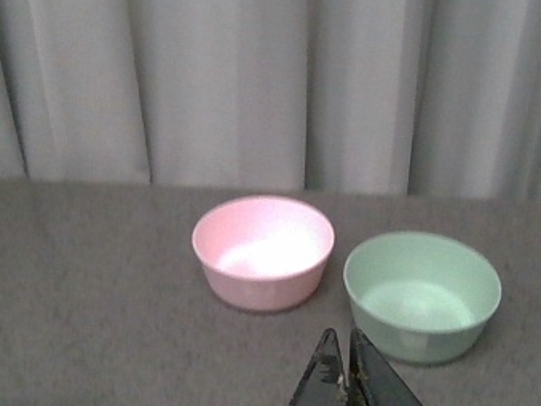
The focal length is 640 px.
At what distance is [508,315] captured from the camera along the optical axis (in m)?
0.52

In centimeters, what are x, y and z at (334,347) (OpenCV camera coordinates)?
(0.9, 2.1, 9.2)

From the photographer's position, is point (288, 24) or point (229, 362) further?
point (288, 24)

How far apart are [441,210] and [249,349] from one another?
28.0cm

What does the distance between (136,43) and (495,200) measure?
0.41m

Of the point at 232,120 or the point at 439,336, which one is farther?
the point at 232,120

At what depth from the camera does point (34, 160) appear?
0.72 m

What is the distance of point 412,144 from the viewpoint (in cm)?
68.9

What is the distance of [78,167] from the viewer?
0.70 m

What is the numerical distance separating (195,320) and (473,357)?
218 mm

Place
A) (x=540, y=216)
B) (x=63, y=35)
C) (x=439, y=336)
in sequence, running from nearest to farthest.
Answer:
(x=439, y=336), (x=63, y=35), (x=540, y=216)

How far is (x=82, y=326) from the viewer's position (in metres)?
0.51

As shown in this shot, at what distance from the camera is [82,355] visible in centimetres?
48.3

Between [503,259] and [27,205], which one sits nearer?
[503,259]

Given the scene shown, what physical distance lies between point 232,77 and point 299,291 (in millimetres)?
237

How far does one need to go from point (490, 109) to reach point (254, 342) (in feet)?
1.15

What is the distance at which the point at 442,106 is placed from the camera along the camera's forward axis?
67.1 cm

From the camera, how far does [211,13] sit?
1.966 feet

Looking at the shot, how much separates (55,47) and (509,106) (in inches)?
17.83

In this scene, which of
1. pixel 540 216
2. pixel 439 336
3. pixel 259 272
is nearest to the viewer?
pixel 439 336

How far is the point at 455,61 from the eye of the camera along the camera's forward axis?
25.40 inches

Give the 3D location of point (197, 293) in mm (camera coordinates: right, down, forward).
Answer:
(-63, 77, 545)

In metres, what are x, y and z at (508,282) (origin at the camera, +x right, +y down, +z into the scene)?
(0.208, 0.069, 0.555)
